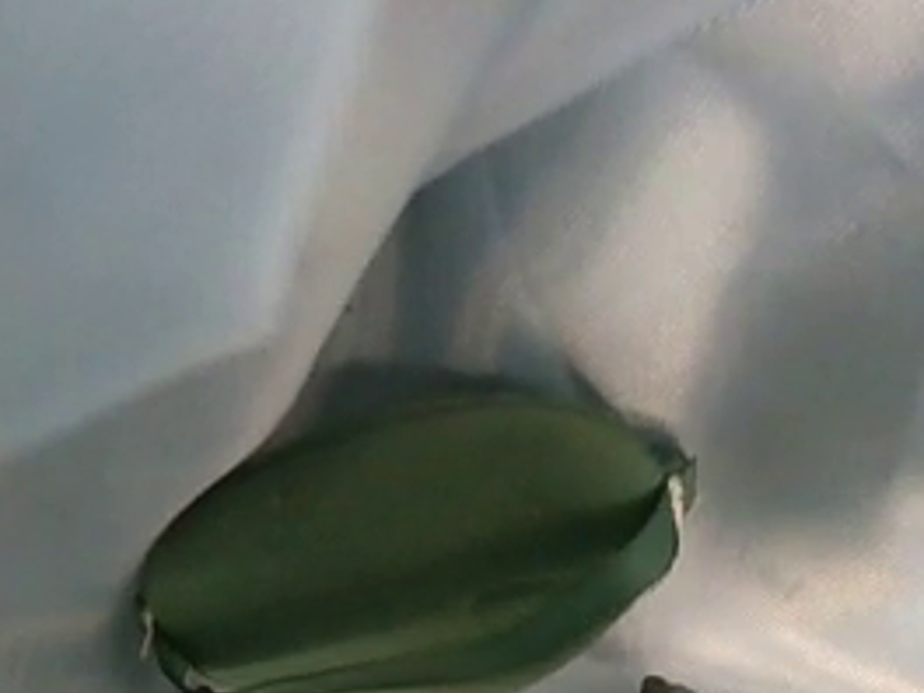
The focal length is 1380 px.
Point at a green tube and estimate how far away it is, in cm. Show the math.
Pixel: (414, 554)
Edges: (149, 633), (691, 493)
Size in the image = √((691 - 149)² + (633 - 493)²) = 560 px
Actual size ≈ 5.3 cm
Depth = focal length · actual size / size in the image = 1380 · 5.3 / 560 = 13.1 cm
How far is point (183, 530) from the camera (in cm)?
12.8
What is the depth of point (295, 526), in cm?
12.7
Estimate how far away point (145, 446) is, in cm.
12.4
